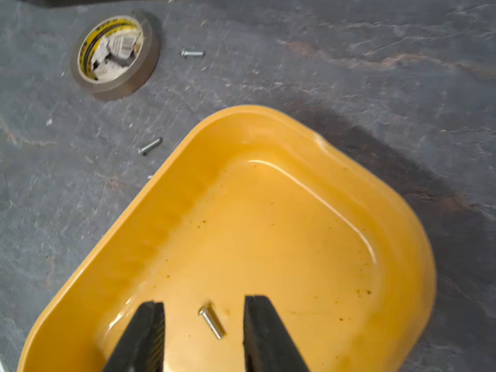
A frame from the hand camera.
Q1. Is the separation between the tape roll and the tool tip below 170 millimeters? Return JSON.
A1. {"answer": false}

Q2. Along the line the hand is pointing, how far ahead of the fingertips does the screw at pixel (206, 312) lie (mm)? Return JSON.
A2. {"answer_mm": 102}

